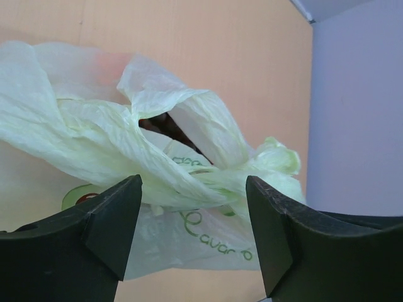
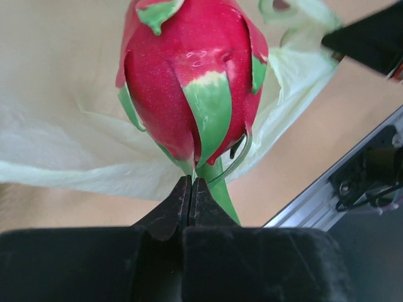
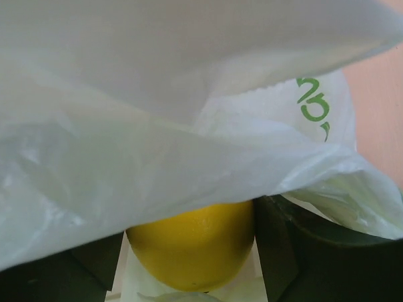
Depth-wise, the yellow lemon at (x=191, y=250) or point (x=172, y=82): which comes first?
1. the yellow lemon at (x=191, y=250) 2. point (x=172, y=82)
1. the yellow lemon at (x=191, y=250)
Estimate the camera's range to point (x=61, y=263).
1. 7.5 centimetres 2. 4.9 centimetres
1. 7.5 centimetres
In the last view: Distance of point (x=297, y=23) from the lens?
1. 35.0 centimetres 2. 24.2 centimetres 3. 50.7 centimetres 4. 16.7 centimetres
4. 16.7 centimetres
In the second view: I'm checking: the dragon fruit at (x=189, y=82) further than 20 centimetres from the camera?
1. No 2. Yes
1. No
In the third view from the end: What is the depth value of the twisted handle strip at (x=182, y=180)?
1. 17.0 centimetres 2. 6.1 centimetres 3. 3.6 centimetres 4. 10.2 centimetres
1. 17.0 centimetres
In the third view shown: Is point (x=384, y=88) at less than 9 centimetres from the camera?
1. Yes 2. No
2. No
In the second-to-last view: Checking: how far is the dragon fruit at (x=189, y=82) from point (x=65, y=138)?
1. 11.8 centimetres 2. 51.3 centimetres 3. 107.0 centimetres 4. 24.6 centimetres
4. 24.6 centimetres
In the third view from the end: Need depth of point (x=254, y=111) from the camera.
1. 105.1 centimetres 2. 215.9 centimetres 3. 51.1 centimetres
3. 51.1 centimetres
